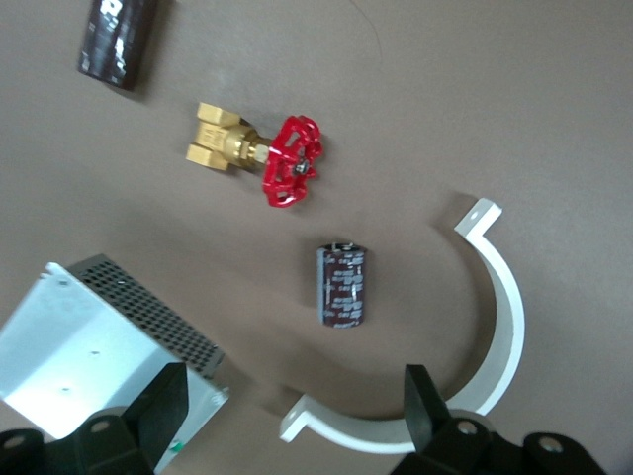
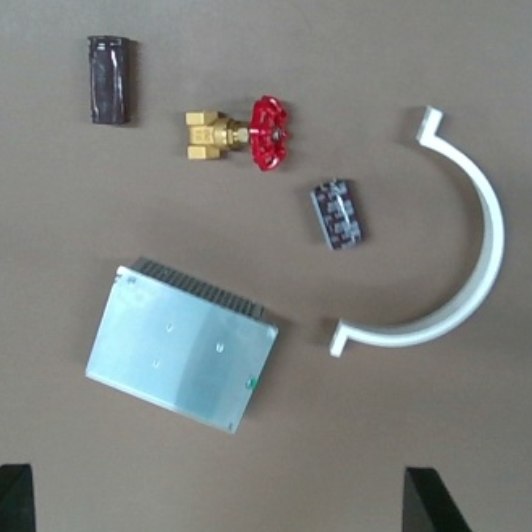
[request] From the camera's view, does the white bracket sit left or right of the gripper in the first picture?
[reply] right
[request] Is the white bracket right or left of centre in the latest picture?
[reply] right
